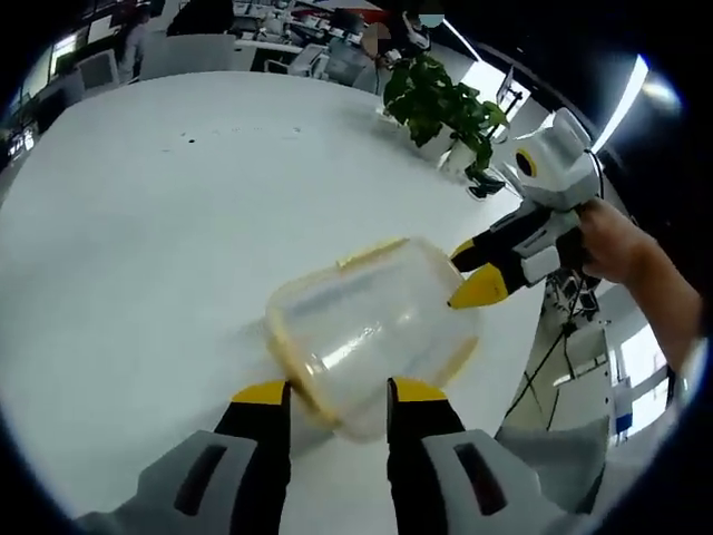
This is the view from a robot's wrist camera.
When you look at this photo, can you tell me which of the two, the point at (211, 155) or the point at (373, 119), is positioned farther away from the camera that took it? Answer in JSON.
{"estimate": "point at (373, 119)"}
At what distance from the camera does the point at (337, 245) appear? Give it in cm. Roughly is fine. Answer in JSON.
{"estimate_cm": 27}
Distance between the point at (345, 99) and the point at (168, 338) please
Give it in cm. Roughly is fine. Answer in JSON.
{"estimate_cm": 86}
